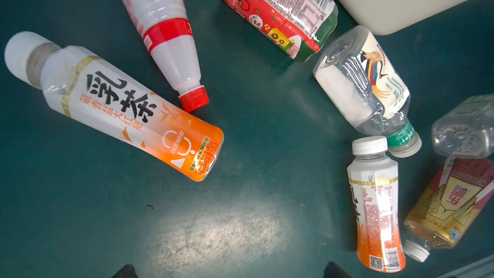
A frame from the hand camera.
**Question:** The distance from the gripper fingertips to the white red-capped bottle at column 153, row 0 is what? Roughly is fine.
**Answer:** 20 centimetres

**Question:** Is the red label at column 172, row 28 positioned to the left or right of the gripper in this frame?
**Answer:** left

**Question:** Would a move to the left bring the gripper in line with the orange-and-white bottle at column 372, row 171?
**Answer:** nope

**Question:** Is the orange-and-white bottle at column 372, row 171 still farther away than 6.8 centimetres along the line the tool tip is pointing?
**Answer:** yep

**Question:** how far do the fingers have to go forward to get to the red label at column 172, row 28
Roughly is fine.
**Answer:** 14 centimetres

**Question:** As viewed from the wrist camera, by how much is the red label at column 172, row 28 above or below the gripper's line? Roughly is fine.
**Answer:** 11 centimetres up

